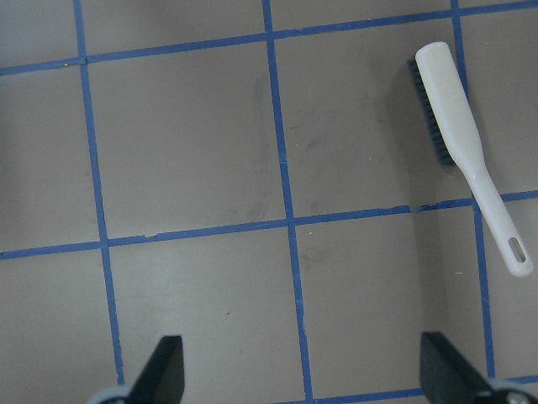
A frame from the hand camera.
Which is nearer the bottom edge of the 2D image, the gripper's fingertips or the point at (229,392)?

the point at (229,392)

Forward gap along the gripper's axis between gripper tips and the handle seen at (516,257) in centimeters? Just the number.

25.2

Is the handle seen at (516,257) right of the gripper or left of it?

right

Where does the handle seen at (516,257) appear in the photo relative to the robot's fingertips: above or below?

above

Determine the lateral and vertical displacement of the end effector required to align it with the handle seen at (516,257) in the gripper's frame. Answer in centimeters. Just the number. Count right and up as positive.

(24.6, -2.5)

